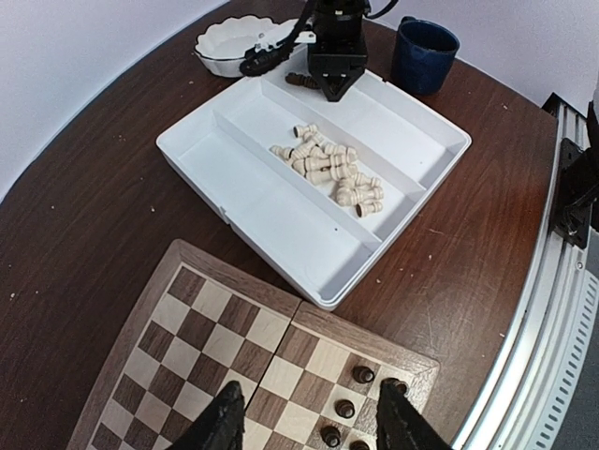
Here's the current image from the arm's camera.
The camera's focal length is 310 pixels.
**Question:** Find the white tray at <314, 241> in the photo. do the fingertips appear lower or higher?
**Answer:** lower

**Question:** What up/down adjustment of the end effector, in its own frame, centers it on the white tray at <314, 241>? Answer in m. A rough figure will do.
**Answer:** down: 0.05 m

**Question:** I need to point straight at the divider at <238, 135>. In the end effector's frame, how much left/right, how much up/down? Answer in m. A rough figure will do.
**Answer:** left: 0.09 m, up: 0.05 m

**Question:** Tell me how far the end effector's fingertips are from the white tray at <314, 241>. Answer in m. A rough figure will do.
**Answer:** ~0.23 m

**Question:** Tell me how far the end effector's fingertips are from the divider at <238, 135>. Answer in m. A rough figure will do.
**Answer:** ~0.33 m

